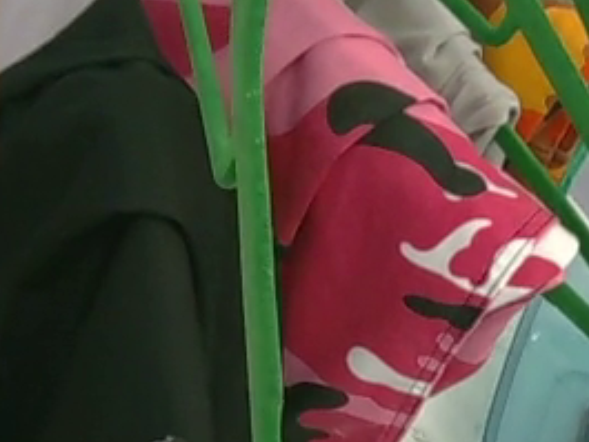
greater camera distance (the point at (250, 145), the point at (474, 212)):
the point at (474, 212)
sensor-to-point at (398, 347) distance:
388 millimetres
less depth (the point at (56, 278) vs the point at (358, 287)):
the point at (56, 278)
